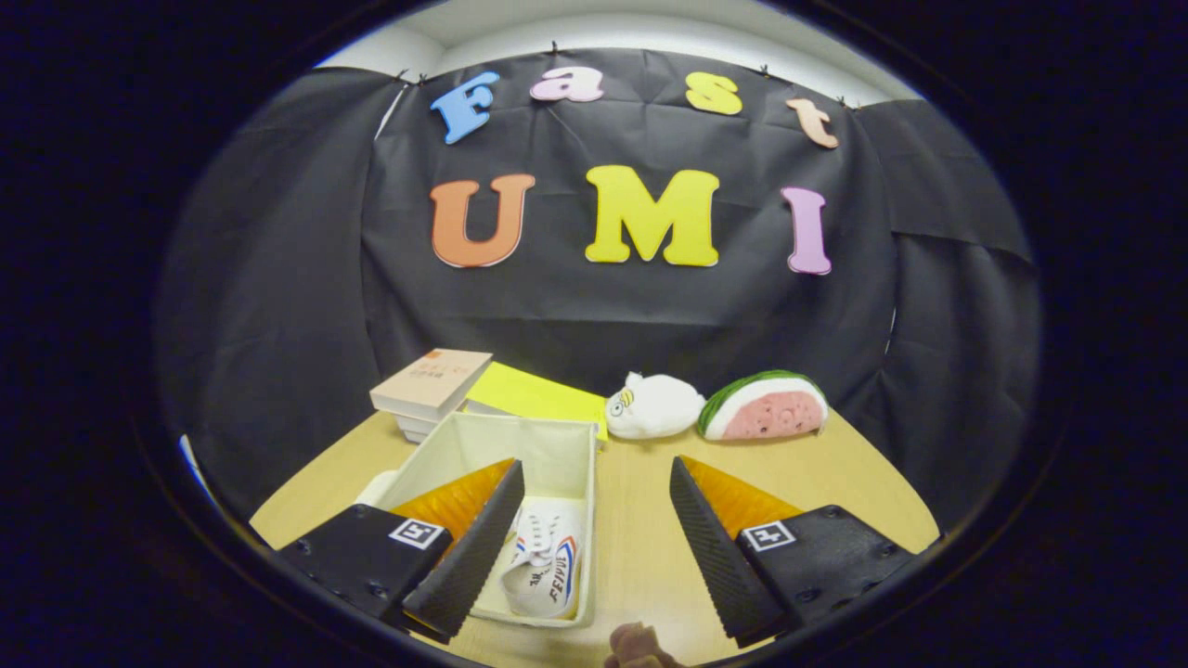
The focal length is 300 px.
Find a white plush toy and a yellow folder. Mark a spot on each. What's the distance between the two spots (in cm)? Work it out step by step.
White plush toy: at (652, 405), depth ≈ 51.4 cm
Yellow folder: at (535, 395), depth ≈ 53.7 cm
Difference in the image plane ≈ 21.5 cm
Depth difference = 53.7 - 51.4 = 2.3 cm
Total distance = √(difference in the image plane² + depth difference²) = √(21.5² + 2.3²) = 21.6 cm
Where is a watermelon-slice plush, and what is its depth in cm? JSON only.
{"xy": [766, 405], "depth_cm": 48.7}
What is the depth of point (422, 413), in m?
0.404
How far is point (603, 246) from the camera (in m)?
0.727
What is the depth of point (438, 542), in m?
0.061
